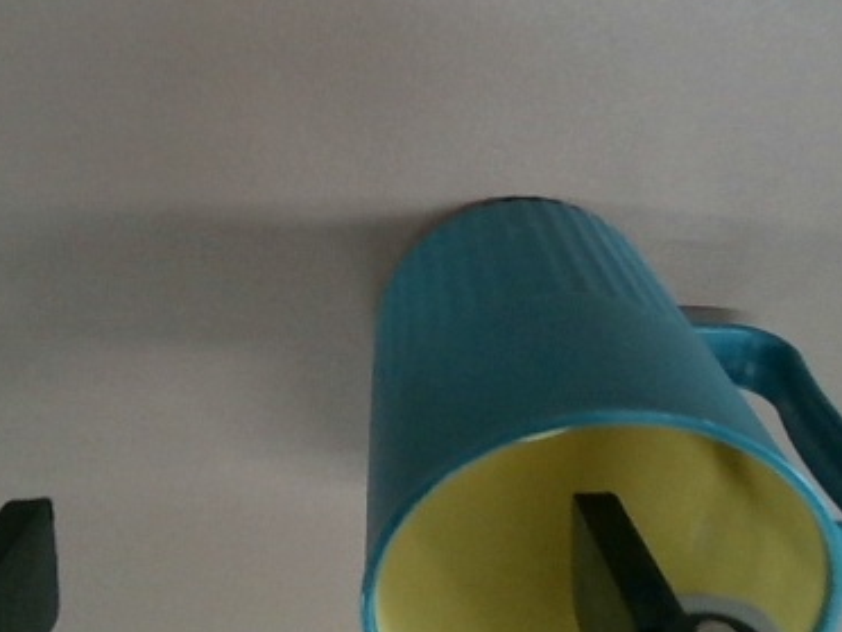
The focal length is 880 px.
Would you say the mug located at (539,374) is left or right of the gripper? Return JSON.
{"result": "right"}

What vertical correction in the tool frame aligns the tool tip with the mug (millimeters)? Return JSON. Positive means down.
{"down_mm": -30}

